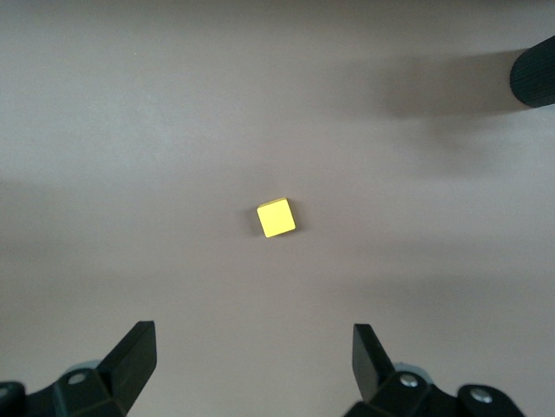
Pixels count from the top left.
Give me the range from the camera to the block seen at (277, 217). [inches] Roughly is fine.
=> I'd estimate 21 in.
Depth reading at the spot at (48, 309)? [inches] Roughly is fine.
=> I'd estimate 24 in.
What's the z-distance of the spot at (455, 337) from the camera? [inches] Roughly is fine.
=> I'd estimate 23 in.
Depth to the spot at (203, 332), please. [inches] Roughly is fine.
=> About 24 in from the camera.
